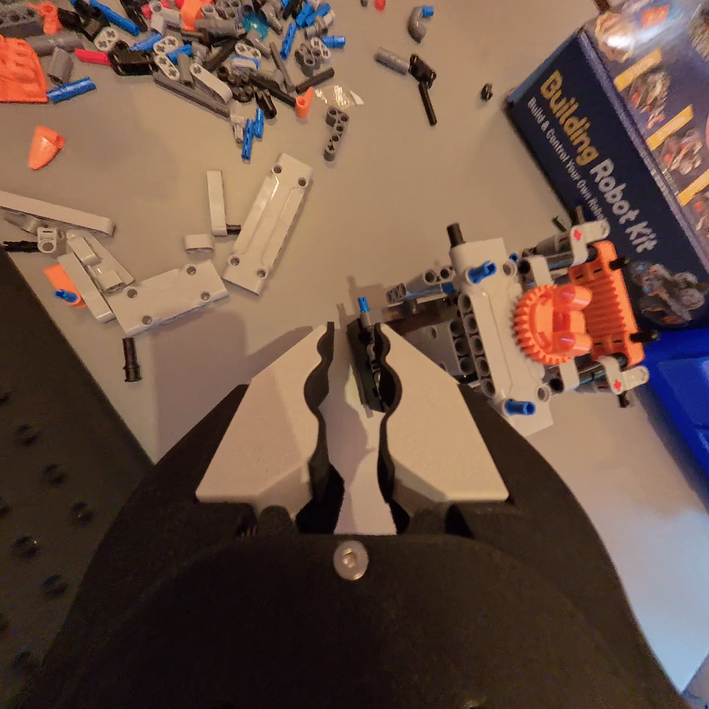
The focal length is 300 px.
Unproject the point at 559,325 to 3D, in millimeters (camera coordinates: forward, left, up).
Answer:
(108, -74, 11)

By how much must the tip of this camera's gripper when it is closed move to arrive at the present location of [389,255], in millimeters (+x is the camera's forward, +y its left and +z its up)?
(56, -24, 54)

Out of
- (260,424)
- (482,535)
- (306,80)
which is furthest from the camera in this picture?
(306,80)

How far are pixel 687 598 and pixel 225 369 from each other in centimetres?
41.6

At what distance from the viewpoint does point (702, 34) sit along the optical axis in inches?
8.29

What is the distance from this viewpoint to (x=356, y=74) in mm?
210

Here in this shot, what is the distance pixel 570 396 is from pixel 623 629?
23.3 cm

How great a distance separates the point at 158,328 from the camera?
0.169 meters

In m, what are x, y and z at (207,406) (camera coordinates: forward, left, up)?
(0.173, 0.085, -0.030)

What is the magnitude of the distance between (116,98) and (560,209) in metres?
0.319

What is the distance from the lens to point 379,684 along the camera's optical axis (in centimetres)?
3.8

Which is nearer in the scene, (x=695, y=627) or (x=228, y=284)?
(x=228, y=284)

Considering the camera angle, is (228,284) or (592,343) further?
(228,284)

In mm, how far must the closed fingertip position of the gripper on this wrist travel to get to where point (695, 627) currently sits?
392

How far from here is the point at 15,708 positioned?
0.416 feet

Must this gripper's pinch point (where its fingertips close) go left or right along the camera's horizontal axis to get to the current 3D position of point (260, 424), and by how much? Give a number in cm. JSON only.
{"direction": "left", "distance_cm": 2.6}

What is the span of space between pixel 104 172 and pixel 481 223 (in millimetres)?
246

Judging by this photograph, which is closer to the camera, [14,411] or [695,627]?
[14,411]

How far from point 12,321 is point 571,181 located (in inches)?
14.32

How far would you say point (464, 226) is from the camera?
0.736 feet

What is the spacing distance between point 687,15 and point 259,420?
385 mm

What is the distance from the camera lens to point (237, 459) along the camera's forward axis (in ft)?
0.230

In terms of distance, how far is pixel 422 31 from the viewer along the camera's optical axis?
0.711 feet

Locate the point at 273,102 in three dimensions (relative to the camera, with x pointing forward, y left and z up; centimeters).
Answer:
(19.5, 5.3, 16.5)

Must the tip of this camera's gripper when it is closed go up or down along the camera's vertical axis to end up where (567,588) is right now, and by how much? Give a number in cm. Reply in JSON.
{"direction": "down", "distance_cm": 5.4}

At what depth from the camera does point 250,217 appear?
0.585 ft

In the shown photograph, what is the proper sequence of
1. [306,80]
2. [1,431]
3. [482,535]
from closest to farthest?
[482,535], [1,431], [306,80]
